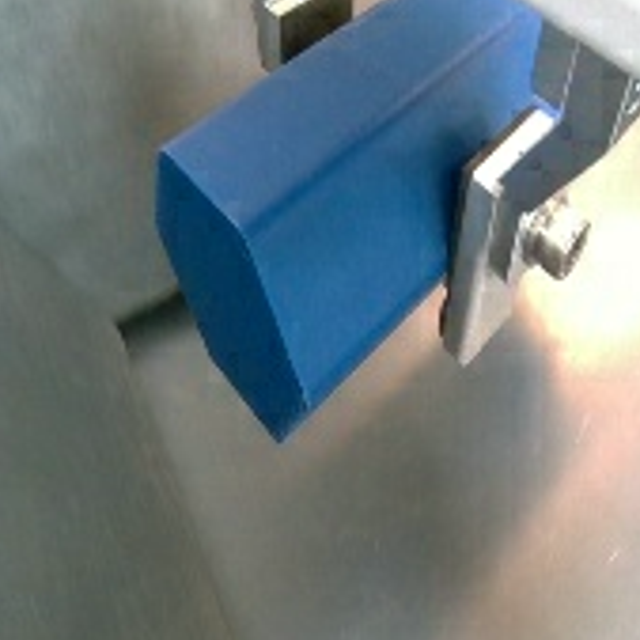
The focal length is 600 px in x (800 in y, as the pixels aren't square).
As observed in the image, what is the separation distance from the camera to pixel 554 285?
0.214 m

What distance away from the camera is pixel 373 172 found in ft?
0.397

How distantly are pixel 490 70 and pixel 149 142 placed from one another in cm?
11.8

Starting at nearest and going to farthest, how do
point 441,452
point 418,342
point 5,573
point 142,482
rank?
point 5,573, point 142,482, point 441,452, point 418,342

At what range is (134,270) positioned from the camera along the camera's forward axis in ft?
0.664

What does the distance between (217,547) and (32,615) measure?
6.1cm

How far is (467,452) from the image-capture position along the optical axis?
0.179 m

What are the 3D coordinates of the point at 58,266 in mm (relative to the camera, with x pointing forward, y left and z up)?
(195, 84, 13)

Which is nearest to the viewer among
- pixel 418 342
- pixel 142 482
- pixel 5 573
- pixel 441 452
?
pixel 5 573

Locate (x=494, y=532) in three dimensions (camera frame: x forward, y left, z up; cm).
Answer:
(16.5, -5.0, -4.5)

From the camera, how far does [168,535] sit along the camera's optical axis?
0.152 m

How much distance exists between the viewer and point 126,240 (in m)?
0.202

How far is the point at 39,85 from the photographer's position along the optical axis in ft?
0.640

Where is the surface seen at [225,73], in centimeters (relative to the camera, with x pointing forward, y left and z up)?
(21.4, 3.3, 6.5)

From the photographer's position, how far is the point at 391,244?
0.126 m

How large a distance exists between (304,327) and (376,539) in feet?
0.229

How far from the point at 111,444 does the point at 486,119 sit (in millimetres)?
114

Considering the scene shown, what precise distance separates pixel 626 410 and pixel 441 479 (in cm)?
6.4

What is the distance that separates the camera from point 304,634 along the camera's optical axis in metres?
0.152

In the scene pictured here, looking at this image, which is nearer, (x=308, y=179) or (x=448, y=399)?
(x=308, y=179)

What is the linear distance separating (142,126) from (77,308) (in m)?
0.051

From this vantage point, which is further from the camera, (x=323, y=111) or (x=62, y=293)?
(x=62, y=293)

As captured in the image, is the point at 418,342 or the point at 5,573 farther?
the point at 418,342
